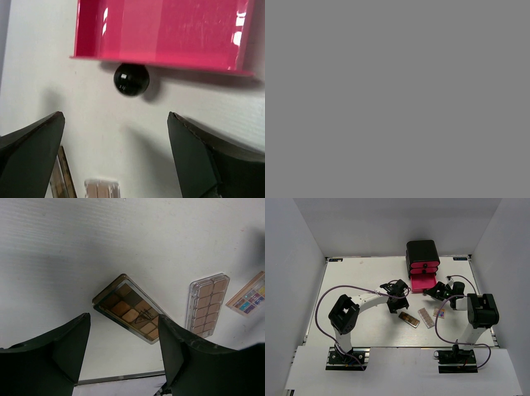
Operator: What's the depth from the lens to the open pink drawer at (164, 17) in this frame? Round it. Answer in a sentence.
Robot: Judging by eye, the open pink drawer at (164, 17) is 17 centimeters from the camera.
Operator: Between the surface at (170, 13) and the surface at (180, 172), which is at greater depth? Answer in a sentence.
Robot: From the camera's viewpoint, the farther of the surface at (170, 13) and the surface at (180, 172) is the surface at (170, 13).
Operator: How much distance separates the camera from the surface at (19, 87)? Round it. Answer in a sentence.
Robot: The surface at (19, 87) lies at roughly 52 centimeters from the camera.
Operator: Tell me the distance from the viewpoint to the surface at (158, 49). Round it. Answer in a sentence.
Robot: Measured from the camera, the surface at (158, 49) is 17 centimeters away.
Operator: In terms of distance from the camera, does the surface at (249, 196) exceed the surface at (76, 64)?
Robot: no
